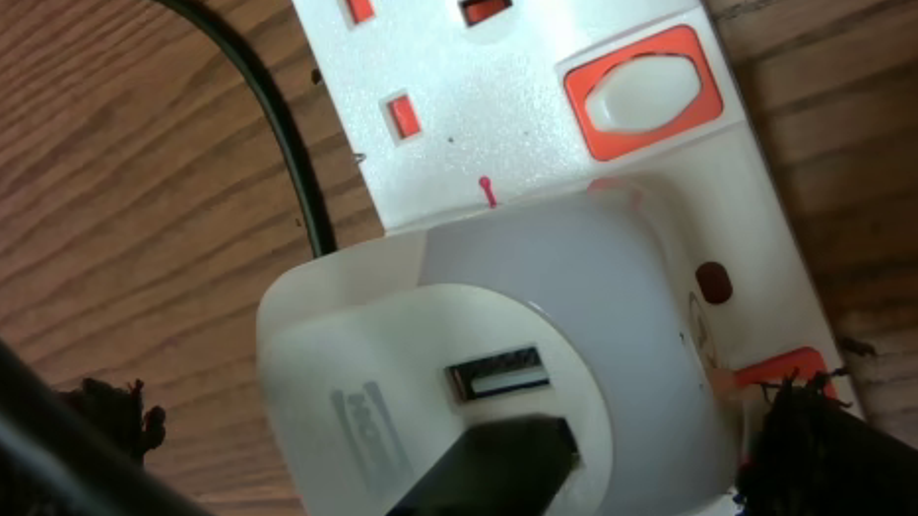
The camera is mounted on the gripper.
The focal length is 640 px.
State the lateral offset of the white adapter located at (481,327) with respect to the gripper tips. Roughly is fine.

Right 3 mm

From the tips of the fingers, how far forward along the approach axis is the red-framed switch located at (639,99)? Roughly is fine.

Around 24 mm

How far is the red-framed switch located at (639,99) displaced sideways from the gripper fingers? Roughly is fine.

Right 29 mm

depth from camera for the white adapter located at (481,327)
Roughly is fine.

Around 77 mm

In image space from the wrist cam, does the gripper go up or down toward the white adapter located at (481,327)?

Up

